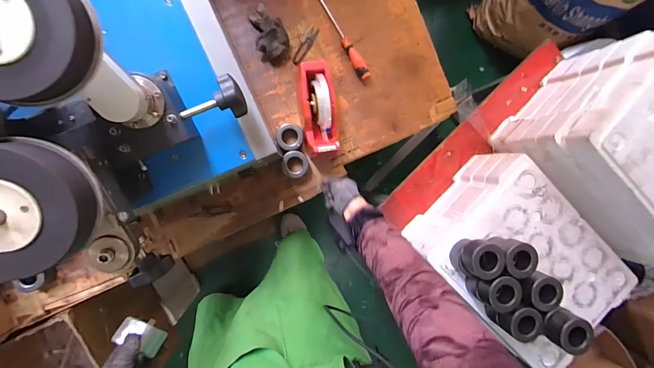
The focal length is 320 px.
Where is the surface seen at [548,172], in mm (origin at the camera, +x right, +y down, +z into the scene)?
(455, -24, 637)

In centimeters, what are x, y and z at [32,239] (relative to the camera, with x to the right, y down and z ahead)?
(-28.7, 5.4, 32.1)

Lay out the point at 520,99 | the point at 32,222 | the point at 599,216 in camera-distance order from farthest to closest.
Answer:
the point at 520,99, the point at 599,216, the point at 32,222

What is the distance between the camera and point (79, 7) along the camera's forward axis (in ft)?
1.01

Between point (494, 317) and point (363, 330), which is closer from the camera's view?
point (494, 317)

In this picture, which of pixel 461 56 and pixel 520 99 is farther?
pixel 461 56

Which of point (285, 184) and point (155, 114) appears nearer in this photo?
point (155, 114)

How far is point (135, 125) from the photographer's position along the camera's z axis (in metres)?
0.46

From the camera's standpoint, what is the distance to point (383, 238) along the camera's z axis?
1.651 feet

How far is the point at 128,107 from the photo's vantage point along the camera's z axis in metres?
0.40

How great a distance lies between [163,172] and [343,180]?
1.111 feet

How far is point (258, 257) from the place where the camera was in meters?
1.38

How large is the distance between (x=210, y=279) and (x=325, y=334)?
975 mm

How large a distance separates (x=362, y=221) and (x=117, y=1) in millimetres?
512

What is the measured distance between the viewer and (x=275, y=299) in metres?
0.66

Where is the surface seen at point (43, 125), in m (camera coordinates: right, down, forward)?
(-0.404, -0.084, 0.466)

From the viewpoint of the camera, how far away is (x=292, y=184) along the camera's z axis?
75.4 cm

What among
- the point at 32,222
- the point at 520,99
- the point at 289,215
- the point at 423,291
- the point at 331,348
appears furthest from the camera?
the point at 289,215

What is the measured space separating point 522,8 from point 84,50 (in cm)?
138.5

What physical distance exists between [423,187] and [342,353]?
417 millimetres

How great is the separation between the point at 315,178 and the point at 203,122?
0.975 ft

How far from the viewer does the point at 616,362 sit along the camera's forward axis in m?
1.41

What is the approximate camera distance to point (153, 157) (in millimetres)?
534
